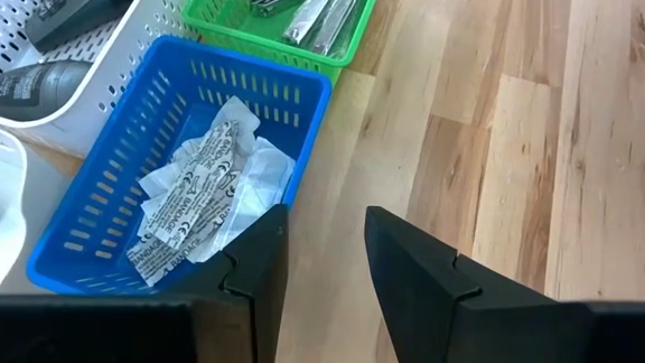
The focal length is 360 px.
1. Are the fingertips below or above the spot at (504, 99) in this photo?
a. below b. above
a
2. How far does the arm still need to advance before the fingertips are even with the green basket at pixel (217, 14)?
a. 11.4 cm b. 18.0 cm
b
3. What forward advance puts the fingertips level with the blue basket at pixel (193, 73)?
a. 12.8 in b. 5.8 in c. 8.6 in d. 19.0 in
b
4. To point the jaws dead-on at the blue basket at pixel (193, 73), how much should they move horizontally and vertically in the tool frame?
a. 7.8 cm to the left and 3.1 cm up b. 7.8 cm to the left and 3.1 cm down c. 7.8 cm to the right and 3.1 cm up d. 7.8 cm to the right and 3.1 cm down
a
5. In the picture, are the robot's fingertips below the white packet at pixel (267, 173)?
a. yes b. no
a
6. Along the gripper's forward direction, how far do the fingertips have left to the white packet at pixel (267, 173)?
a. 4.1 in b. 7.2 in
a
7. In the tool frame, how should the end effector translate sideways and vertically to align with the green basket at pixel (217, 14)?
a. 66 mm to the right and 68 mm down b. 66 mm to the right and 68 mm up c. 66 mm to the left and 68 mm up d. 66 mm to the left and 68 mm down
c
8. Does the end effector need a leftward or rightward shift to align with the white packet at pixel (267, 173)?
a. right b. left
b
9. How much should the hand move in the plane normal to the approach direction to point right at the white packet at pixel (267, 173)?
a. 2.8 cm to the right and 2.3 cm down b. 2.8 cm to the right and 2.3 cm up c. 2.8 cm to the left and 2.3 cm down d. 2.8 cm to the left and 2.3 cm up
c
